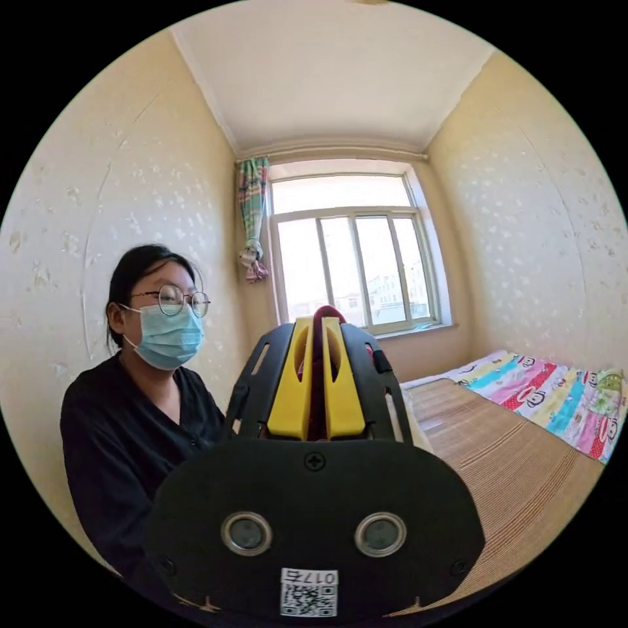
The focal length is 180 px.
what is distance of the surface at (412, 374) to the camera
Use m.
Approximately 1.608 m.
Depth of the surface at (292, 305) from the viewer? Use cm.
Approximately 183.1 cm.
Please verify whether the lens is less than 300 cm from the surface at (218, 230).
Yes.
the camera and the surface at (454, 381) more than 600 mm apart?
Yes.
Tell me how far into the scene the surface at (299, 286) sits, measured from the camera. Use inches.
Approximately 71.6 in.
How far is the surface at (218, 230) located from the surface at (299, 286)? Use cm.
Approximately 92.0 cm.
